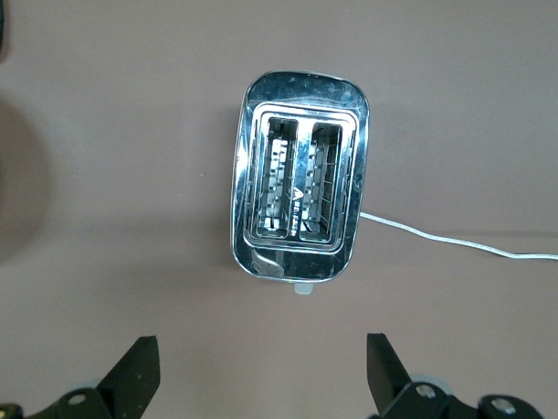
Question: Point (429, 138) nearer to the lens than the toaster at pixel (299, 188)? Return a boolean.
Answer: False

Question: Using depth, how far is the toaster at pixel (299, 188) from point (60, 395)? [cm] Tell me briefly.
Answer: Somewhere around 58.2 centimeters.

Question: I need to know if point (448, 338) is closer than 140 centimeters to the camera. Return a boolean.
Answer: True

Question: depth check: point (315, 114) beyond point (241, 83)? Return a boolean.
Answer: False

Question: Range to point (60, 395)? [cm] Tell me briefly.
Answer: About 62.6 centimeters.

Question: Point (476, 155) closer than 30 centimeters to the lens? Return a boolean.
Answer: False

Question: Work out how far point (417, 210) is from the camera's viewpoint. [cm] Answer in a sentence.
Answer: It's roughly 59.7 centimeters from the lens.

